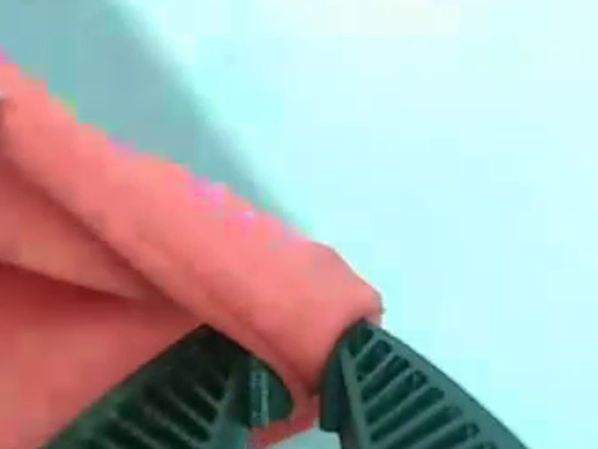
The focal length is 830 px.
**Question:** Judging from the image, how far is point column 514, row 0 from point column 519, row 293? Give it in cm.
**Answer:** Just about 16.6 centimetres.

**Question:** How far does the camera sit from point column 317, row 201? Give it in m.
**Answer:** About 0.496 metres from the camera.

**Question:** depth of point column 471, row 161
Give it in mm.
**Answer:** Its depth is about 463 millimetres.

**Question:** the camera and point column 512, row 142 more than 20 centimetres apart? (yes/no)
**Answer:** Yes

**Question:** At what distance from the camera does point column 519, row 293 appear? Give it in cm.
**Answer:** It's roughly 47.3 centimetres from the lens.

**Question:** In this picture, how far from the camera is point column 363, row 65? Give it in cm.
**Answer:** Maybe 46.9 centimetres.

